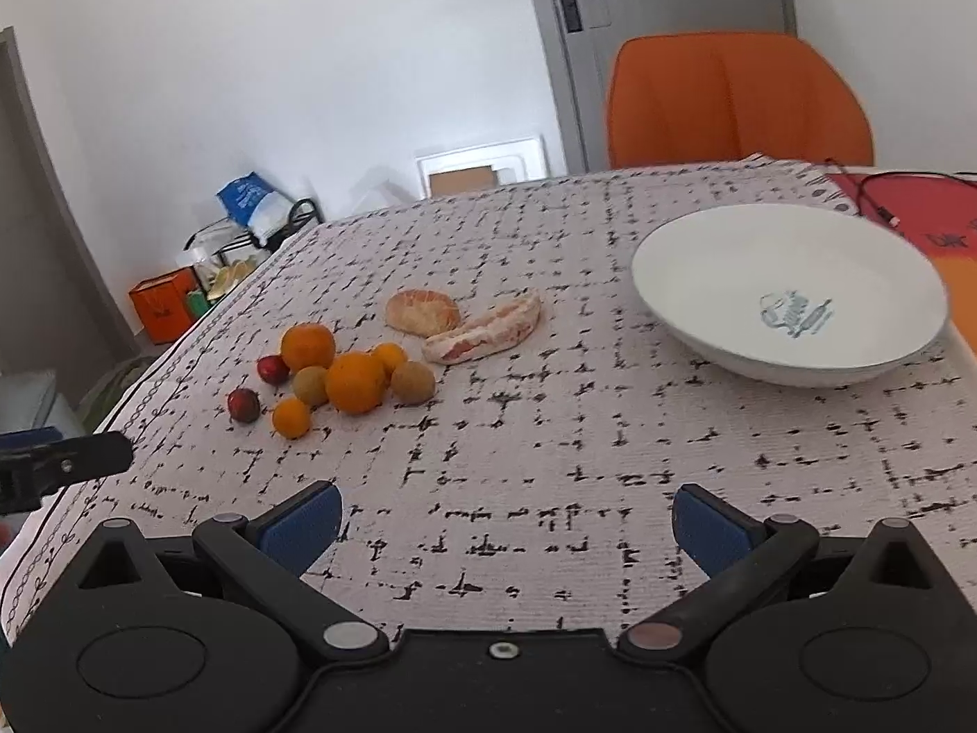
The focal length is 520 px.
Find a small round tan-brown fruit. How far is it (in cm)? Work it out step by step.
Location: (413, 382)
Edge pixels: (390, 383), (435, 383)
Size in pixels = 435 − 390 = 45 px
Real size ≈ 2.7 cm
Distance = focal length × real size ÷ size in pixels = 520 × 2.7 ÷ 45 = 31.2 cm
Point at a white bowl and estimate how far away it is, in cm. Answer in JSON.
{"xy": [784, 293], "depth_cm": 30.9}
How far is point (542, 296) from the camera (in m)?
0.377
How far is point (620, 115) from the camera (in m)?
0.708
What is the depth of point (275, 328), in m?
0.422
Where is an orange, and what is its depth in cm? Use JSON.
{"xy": [306, 344], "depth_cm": 34.3}
